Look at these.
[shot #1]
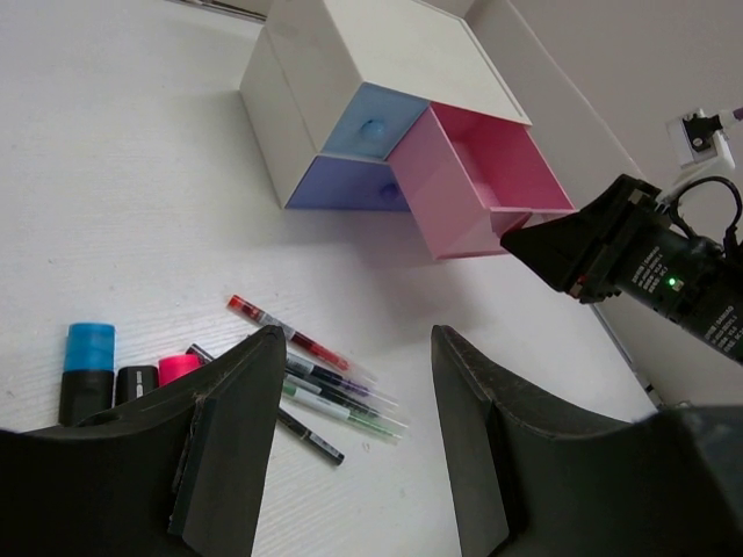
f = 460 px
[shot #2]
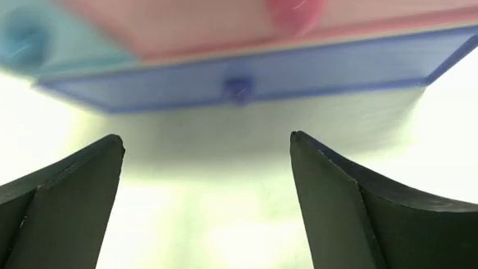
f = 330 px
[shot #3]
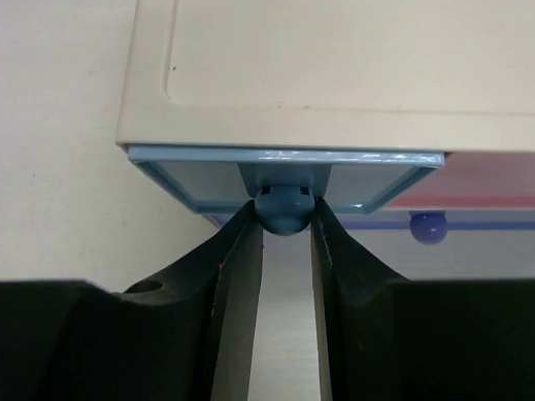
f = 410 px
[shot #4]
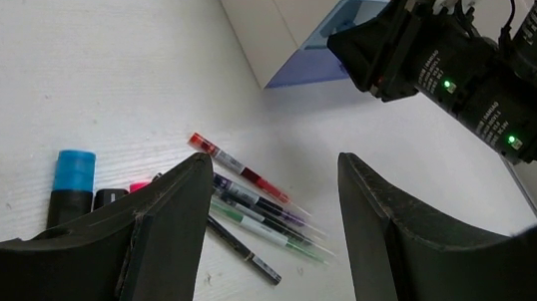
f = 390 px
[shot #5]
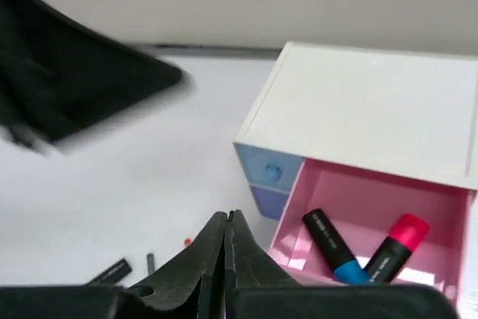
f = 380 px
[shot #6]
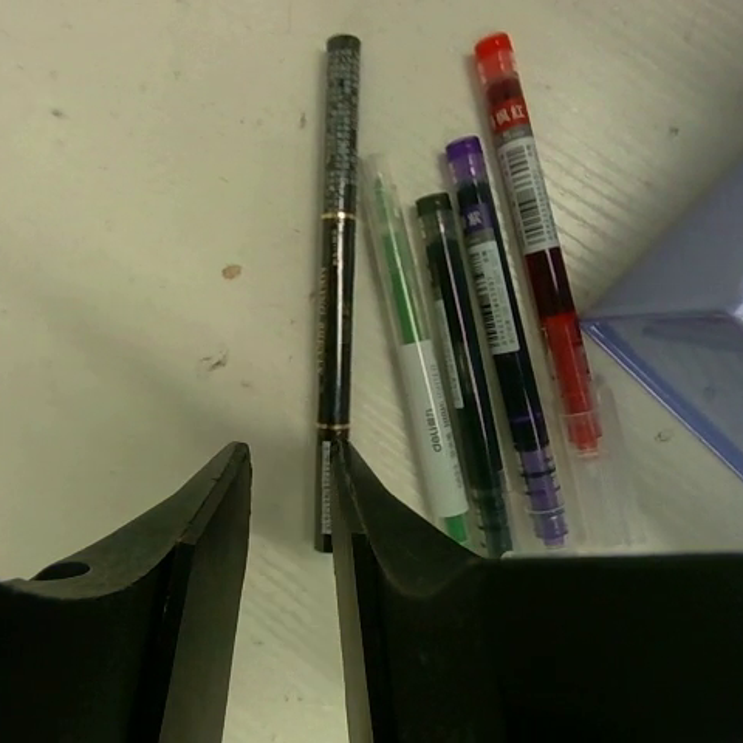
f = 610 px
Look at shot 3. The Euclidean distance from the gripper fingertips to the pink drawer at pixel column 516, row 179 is 7.7 cm.
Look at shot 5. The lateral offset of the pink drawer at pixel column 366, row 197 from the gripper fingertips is 13.9 cm right.
